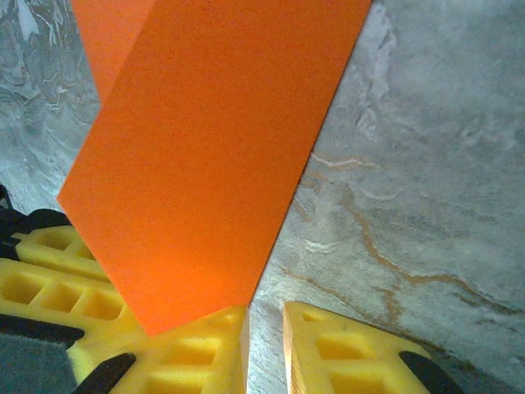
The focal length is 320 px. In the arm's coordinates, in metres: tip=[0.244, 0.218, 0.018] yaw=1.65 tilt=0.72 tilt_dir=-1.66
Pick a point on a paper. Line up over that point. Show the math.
Paper: pixel (214, 148)
Where the gripper would land: (277, 310)
Error right in the picture ≈ -0.007 m
Error up in the picture ≈ 0.051 m
Picture right, in the arm's axes = (cos(yaw), sin(yaw)) = (cos(1.65), sin(1.65)) = (-0.079, 0.997)
Picture up, in the arm's axes = (-sin(yaw), cos(yaw)) = (-0.997, -0.079)
Move = error right × picture right + error up × picture up = -0.007 × (-0.079, 0.997) + 0.051 × (-0.997, -0.079) = (-0.050, -0.011) m
New position = tip + move = (0.244, 0.218) + (-0.050, -0.011) = (0.194, 0.207) m
Length of the move = √((-0.050)² + (-0.011)²) = 0.051 m
Lined up before the move (within 0.02 m)? 0.051 ≥ 0.02, so no
